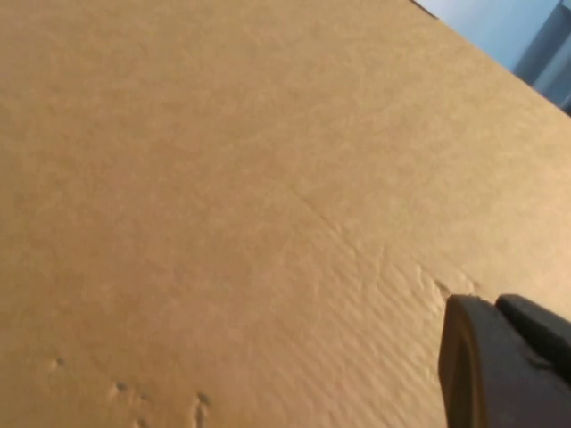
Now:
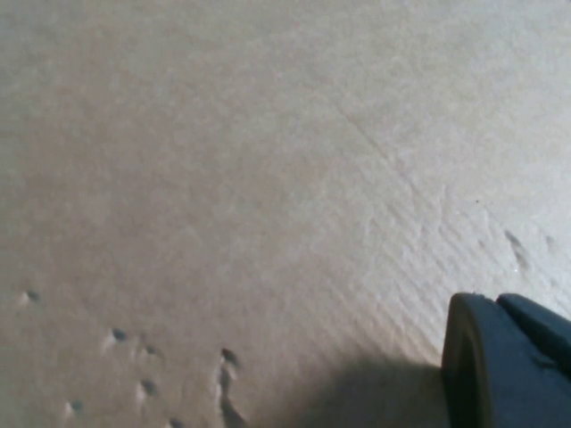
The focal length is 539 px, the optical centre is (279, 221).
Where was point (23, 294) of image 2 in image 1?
[53, 361]
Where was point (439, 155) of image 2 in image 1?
[379, 223]
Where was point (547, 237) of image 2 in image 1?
[474, 283]
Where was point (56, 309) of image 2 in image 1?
[77, 370]
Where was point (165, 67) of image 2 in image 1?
[155, 176]
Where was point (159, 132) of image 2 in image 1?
[150, 228]
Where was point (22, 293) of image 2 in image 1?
[53, 360]
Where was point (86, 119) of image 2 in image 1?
[96, 225]
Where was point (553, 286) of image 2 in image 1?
hidden
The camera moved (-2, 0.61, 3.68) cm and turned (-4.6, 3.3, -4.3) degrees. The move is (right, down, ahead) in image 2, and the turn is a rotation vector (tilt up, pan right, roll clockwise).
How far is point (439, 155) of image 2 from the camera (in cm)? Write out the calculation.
In image 1: (379, 223)
Lens distortion: small
With the camera's turn undone = (379, 223) rotated by (4.6, -3.3, 4.3) degrees = (349, 186)
Parallax in x = 349 − 439 = -90 px
Pixels from centre = 349 − 279 = 70 px
Depth = (focal length × move right − pixels from centre × move ahead) ÷ parallax = (539 × (-2) − 70 × 3.68) ÷ (-90) = (-1078 − 257.6) ÷ (-90) = -1335.6 ÷ (-90) = 14.8 cm
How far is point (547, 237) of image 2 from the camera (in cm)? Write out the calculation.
In image 1: (474, 283)
Lens distortion: small
With the camera's turn undone = (474, 283) rotated by (4.6, -3.3, 4.3) degrees = (435, 252)
Parallax in x = 435 − 547 = -112 px
Pixels from centre = 435 − 279 = 156 px
Depth = (focal length × move right − pixels from centre × move ahead) ÷ parallax = (539 × (-2) − 156 × 3.68) ÷ (-112) = (-1078 − 574.08) ÷ (-112) = -1652.08 ÷ (-112) = 14.8 cm
